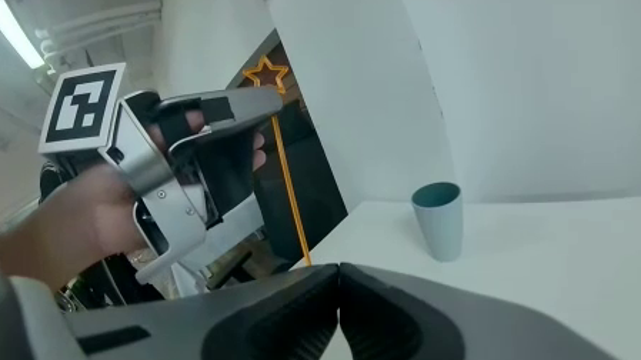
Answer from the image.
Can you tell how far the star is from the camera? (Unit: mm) About 205 mm
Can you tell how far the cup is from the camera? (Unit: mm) About 296 mm
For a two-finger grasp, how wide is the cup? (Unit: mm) About 65 mm
